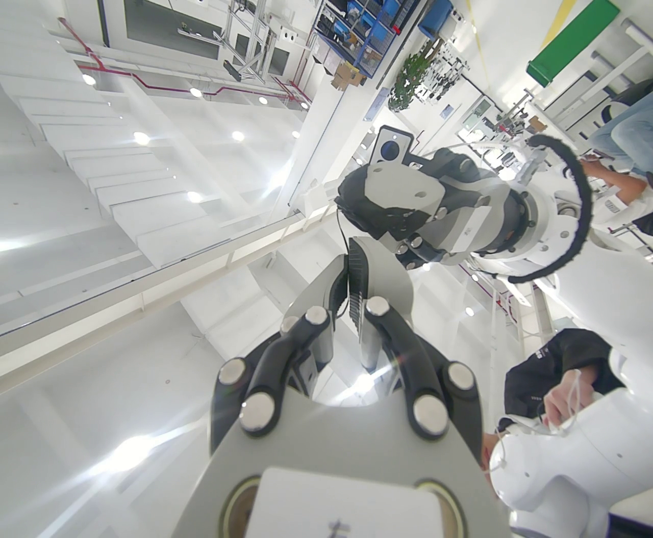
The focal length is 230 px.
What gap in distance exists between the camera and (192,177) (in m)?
4.15

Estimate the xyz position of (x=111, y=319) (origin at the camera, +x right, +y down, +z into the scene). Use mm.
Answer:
(-3426, 997, 3325)

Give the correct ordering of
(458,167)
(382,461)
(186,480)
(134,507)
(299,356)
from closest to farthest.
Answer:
(382,461), (299,356), (458,167), (134,507), (186,480)

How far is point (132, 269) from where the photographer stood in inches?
139.07

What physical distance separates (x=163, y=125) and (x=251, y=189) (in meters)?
1.72

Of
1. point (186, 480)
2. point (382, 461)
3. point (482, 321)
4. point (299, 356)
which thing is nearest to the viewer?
point (382, 461)

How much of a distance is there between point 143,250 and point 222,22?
157.24 inches

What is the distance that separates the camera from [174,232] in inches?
148.51

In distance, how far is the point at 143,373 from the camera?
3.44 meters

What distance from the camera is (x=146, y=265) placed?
12.028 ft

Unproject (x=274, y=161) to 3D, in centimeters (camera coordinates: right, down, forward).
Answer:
(-176.6, -222.6, 559.9)

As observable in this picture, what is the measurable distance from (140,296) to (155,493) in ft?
8.52

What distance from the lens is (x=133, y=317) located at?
3.54 meters

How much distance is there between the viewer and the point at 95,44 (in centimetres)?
347.9

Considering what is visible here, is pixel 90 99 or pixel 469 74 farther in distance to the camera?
pixel 469 74

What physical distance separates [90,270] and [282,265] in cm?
313.7

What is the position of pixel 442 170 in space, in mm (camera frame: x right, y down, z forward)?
(79, -66, 185)

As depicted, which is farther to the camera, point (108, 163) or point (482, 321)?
point (482, 321)

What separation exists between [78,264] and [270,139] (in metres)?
4.26

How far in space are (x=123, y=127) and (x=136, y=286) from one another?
256.0 cm

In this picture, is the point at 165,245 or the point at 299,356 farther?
the point at 165,245

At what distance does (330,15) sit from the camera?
154.08 inches

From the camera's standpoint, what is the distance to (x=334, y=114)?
16.262 ft
